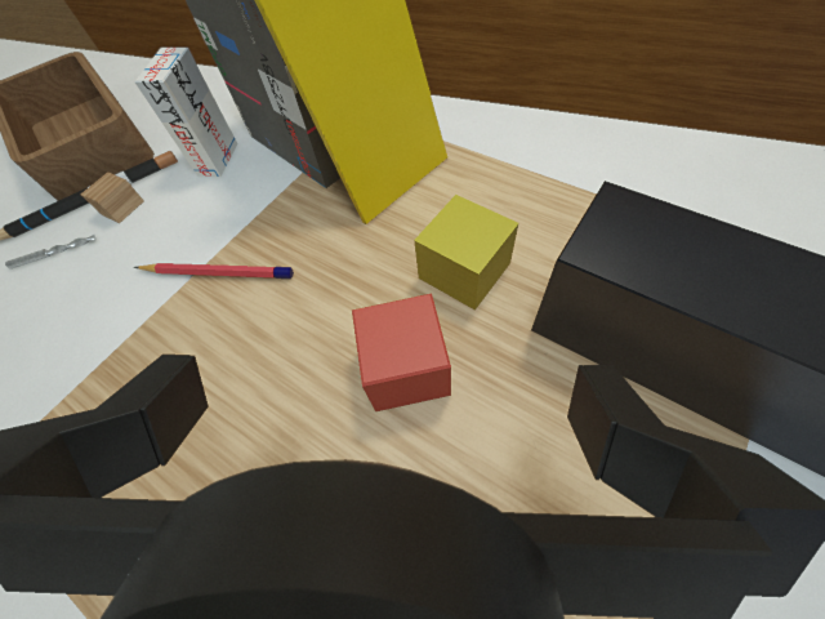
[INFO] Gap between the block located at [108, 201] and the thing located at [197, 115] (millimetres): 43
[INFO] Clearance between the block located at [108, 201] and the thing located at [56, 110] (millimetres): 24
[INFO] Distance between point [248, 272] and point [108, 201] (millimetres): 126
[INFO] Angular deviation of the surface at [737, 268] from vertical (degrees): 90
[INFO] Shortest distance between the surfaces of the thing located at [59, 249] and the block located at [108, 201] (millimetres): 16
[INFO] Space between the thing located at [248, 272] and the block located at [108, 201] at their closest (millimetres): 53
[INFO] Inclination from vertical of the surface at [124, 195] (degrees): 0
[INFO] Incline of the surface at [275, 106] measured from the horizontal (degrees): 90
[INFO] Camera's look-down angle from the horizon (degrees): 59
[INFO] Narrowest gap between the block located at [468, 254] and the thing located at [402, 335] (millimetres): 24
